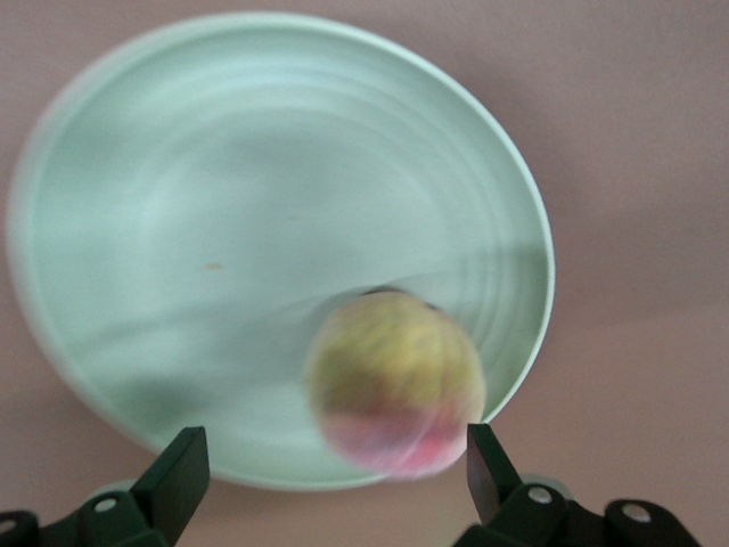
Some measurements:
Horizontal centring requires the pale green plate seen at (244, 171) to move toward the right.
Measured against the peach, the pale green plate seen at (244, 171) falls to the left in the image.
